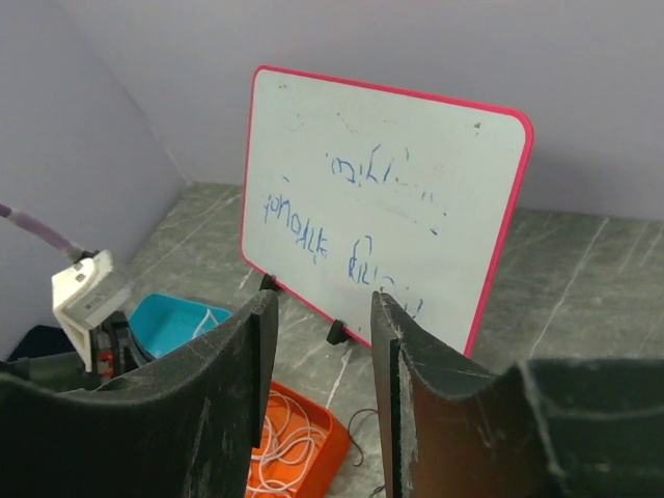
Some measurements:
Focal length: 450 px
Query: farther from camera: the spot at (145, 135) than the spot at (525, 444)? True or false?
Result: true
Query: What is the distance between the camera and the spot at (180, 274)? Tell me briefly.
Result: 79.6 cm.
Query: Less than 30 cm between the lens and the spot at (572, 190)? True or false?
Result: false
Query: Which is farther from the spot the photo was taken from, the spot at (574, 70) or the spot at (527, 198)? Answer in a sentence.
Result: It would be the spot at (527, 198).
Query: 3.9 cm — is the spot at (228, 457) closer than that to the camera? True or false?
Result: false
